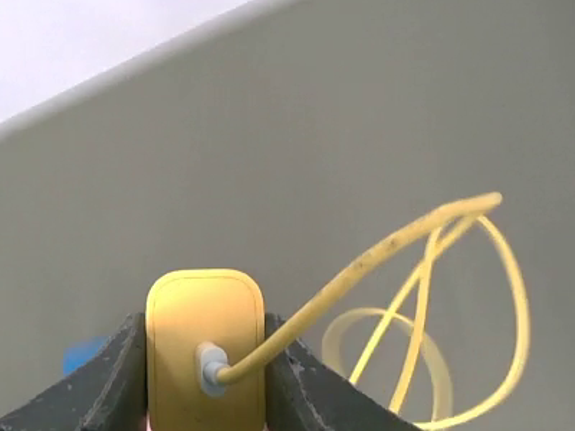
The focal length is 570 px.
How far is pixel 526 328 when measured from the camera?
445 millimetres

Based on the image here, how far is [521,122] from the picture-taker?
0.500 metres

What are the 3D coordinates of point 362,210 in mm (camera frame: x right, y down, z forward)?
(67, -4, 523)

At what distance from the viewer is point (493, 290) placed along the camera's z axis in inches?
18.41

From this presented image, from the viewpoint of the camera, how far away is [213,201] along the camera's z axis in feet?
1.895

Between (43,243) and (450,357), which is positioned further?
(43,243)

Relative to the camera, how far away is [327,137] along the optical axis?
556 millimetres

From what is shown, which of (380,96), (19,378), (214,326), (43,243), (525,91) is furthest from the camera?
(43,243)

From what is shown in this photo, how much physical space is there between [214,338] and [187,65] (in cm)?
55.7

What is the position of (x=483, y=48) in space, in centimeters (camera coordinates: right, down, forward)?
(17.3, -14.8, 53.0)

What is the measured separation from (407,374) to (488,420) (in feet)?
0.221

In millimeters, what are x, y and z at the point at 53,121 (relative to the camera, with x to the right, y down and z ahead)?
(-294, -119, 688)

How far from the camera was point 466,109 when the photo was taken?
1.703ft

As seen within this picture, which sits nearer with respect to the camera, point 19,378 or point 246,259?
point 246,259

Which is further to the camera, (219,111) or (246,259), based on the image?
(219,111)

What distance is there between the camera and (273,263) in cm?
53.7

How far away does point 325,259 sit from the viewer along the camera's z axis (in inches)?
20.52

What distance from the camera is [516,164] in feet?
1.612

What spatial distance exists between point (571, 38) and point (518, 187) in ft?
0.448

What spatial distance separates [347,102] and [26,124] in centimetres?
42.0

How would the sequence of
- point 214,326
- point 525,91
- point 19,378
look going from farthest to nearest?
point 19,378, point 525,91, point 214,326

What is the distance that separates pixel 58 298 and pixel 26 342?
0.065m

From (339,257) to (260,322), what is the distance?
1.278ft
